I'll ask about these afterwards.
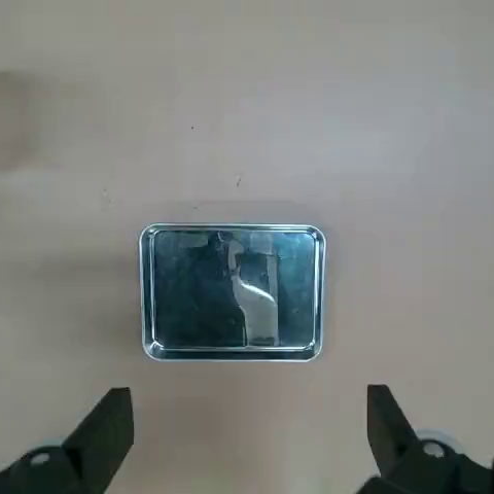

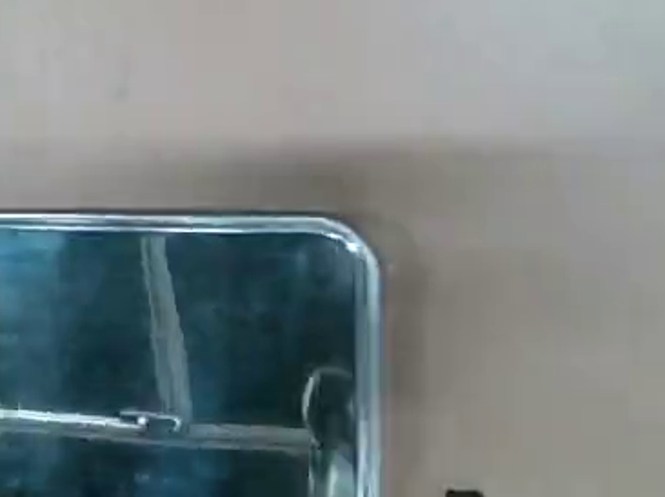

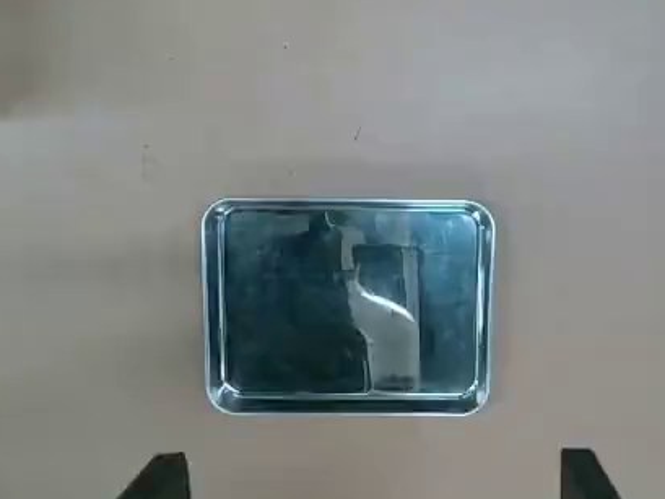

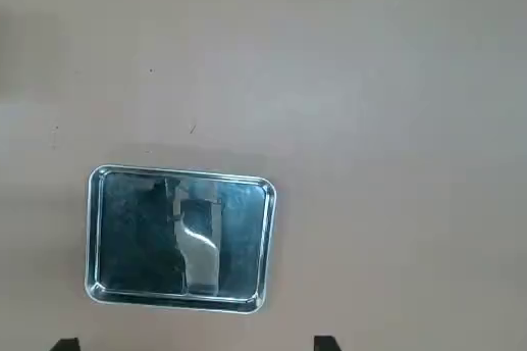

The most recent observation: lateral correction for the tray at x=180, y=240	5.4 cm left
